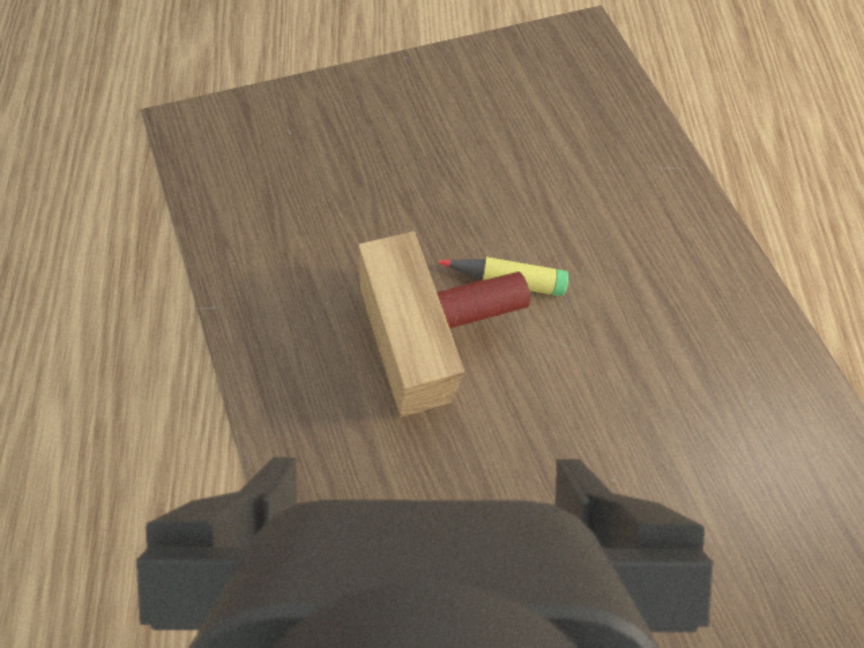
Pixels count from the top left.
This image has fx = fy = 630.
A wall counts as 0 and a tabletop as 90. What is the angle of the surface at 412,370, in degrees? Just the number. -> 90
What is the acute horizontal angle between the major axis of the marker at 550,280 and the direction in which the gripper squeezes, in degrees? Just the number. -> 8
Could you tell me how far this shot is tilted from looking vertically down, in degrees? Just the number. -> 24
